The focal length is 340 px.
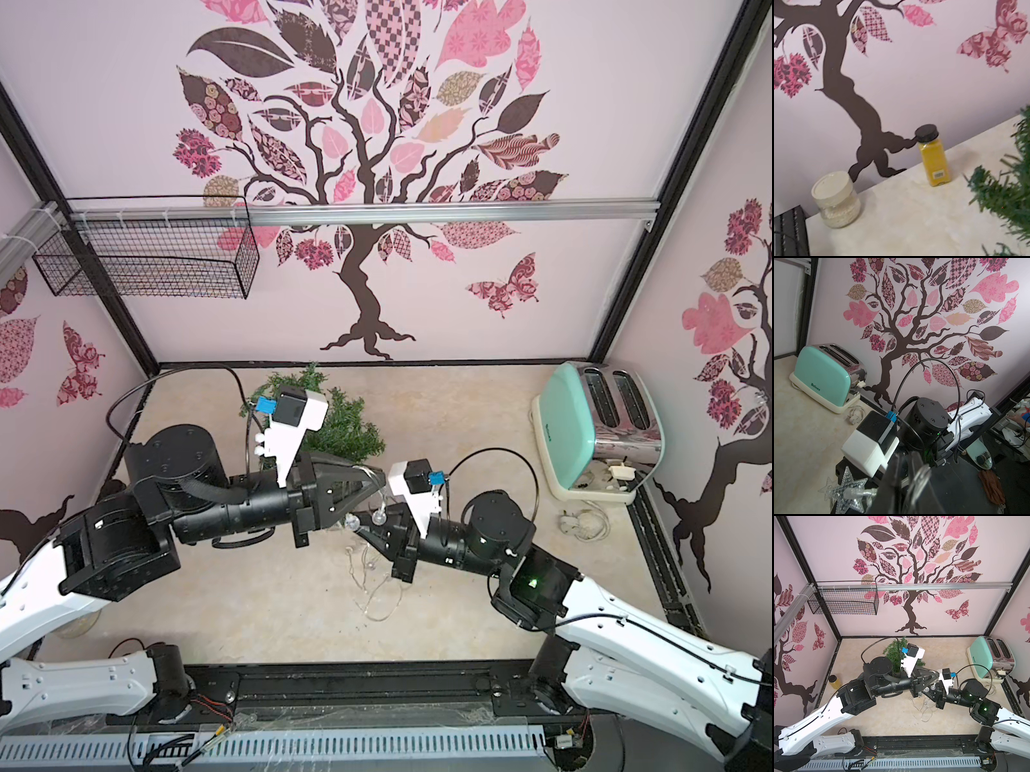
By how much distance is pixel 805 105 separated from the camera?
2.268 ft

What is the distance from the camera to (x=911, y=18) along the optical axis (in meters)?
0.715

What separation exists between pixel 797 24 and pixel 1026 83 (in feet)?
1.805

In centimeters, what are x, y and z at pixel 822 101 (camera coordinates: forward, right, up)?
(70.2, -17.2, 5.2)

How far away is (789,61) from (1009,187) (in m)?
0.529

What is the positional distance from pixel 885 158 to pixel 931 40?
26.6 centimetres

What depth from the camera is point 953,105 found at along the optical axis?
0.810 metres

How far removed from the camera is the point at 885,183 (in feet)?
2.406

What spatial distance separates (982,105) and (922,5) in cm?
26.7

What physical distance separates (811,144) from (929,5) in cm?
36.9

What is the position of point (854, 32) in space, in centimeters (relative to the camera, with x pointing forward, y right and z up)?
(68.1, -10.1, 18.0)

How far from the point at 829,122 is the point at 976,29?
0.374 meters

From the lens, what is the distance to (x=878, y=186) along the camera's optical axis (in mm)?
732

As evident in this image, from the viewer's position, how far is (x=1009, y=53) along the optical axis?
2.685ft

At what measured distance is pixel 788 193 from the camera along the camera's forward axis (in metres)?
0.738

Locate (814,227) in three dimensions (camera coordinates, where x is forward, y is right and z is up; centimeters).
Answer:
(67.4, -18.2, -18.9)

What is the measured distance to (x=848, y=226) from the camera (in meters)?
0.652

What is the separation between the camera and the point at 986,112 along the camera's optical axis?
84.5 centimetres
